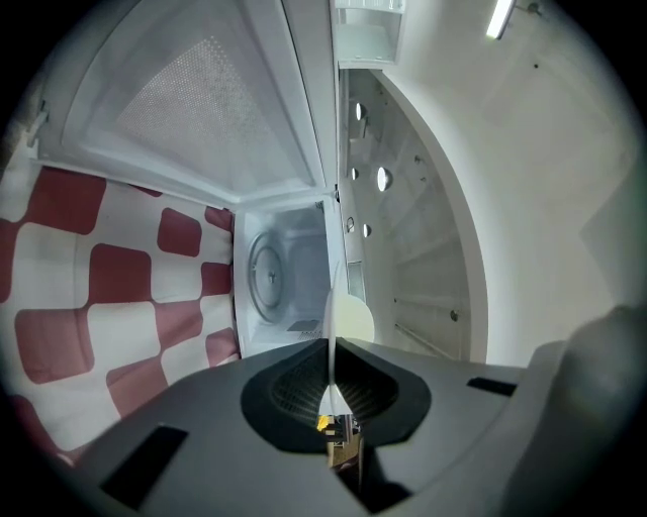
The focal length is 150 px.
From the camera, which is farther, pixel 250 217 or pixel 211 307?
pixel 250 217

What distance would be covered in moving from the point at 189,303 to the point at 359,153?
6.29m

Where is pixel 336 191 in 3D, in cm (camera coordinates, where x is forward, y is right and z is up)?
(28.0, 2.1, 14.0)

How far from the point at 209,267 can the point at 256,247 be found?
0.12 meters

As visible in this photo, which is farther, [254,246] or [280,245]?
[280,245]

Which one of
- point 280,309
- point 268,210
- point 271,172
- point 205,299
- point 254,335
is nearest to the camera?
point 271,172

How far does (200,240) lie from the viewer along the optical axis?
232mm

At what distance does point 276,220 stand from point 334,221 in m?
0.21

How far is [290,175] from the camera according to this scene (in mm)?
216

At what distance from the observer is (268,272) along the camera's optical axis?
401 millimetres

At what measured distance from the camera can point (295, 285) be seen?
53.9 centimetres

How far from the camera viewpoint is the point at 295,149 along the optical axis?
15.3cm

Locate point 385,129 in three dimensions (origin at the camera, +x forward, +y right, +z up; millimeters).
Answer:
(3657, 1869, 4156)

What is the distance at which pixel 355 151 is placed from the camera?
15.734ft

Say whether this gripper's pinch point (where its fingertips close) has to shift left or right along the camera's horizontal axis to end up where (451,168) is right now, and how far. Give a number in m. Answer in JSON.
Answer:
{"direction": "right", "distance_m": 1.113}

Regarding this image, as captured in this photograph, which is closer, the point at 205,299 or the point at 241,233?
the point at 205,299

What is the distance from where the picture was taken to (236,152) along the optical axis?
0.15 m

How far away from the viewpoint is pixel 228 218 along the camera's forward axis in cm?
30.9

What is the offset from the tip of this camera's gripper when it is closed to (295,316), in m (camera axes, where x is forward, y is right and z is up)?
(0.371, -0.105, -0.123)

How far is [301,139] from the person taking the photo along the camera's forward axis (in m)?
0.13

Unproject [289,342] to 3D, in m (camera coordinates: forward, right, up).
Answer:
(0.281, -0.072, -0.160)

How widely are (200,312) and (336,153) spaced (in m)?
0.32

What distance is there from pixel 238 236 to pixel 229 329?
20.3cm

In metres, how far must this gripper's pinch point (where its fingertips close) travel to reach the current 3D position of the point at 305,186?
0.24

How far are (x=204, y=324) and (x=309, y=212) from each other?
0.34 m

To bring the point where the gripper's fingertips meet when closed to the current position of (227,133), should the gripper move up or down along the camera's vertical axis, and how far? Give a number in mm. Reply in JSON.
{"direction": "up", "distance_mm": 186}

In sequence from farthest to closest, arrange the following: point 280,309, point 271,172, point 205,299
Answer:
point 280,309 > point 205,299 > point 271,172
